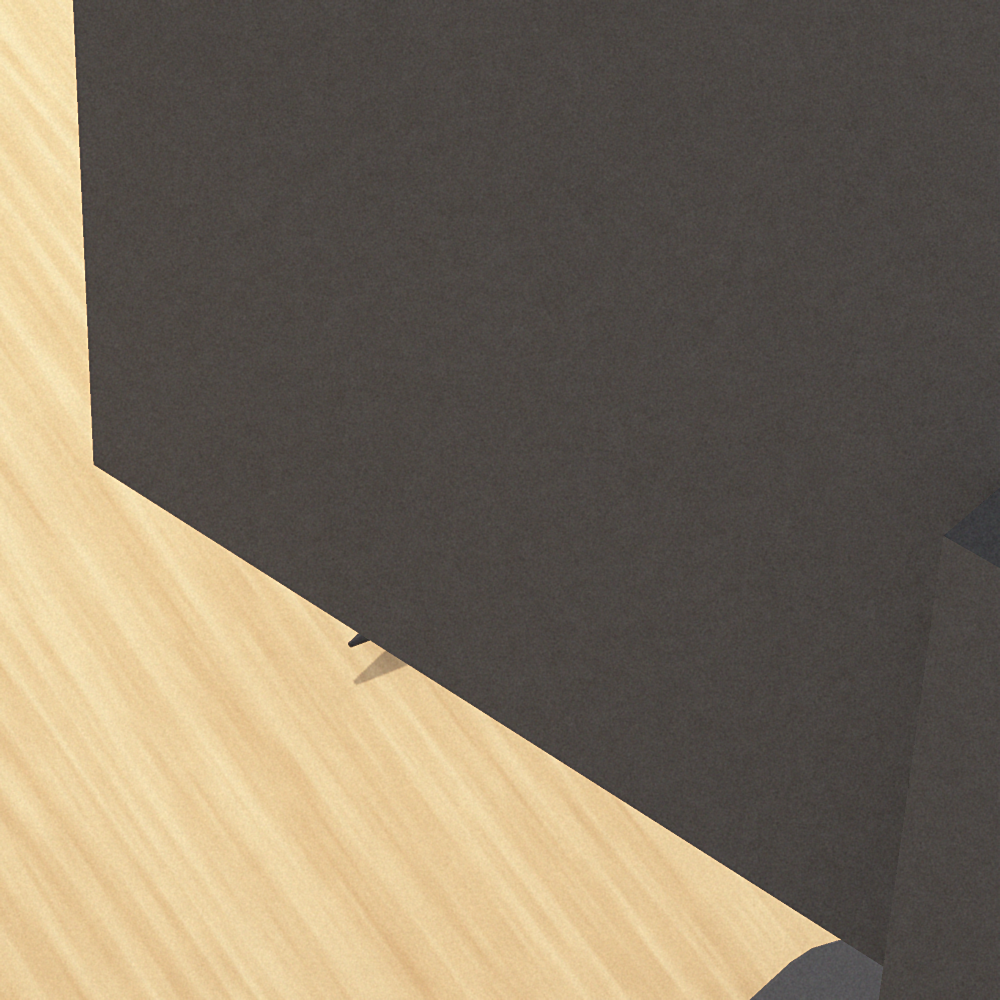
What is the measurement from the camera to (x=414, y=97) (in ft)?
3.16

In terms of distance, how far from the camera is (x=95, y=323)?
1098 millimetres

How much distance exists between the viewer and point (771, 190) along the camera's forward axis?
0.90 metres

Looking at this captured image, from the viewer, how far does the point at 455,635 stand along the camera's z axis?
106.2 cm

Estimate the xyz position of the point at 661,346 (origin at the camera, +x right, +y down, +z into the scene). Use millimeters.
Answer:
(36, -34, 949)

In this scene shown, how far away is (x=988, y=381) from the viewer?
0.88 m

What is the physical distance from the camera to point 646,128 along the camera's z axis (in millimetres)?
915

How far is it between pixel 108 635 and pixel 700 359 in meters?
0.35

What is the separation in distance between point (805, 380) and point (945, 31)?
0.354 ft

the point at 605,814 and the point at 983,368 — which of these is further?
the point at 605,814

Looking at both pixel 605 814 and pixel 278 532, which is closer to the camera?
pixel 278 532

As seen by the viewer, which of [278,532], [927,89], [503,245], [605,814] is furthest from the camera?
[605,814]

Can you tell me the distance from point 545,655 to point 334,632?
0.713 feet

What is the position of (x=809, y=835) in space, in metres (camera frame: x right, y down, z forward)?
(0.073, 0.079, 1.006)

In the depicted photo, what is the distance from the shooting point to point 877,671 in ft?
3.14

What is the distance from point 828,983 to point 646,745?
14.2cm

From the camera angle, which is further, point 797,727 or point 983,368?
point 797,727

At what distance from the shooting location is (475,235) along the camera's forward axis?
0.97 meters

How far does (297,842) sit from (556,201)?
0.30 metres

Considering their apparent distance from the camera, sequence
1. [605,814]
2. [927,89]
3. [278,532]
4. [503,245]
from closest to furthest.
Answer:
[927,89]
[503,245]
[278,532]
[605,814]

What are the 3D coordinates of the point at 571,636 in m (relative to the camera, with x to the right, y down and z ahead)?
(0.017, 0.033, 1.029)

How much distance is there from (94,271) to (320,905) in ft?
0.65

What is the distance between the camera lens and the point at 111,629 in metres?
1.25
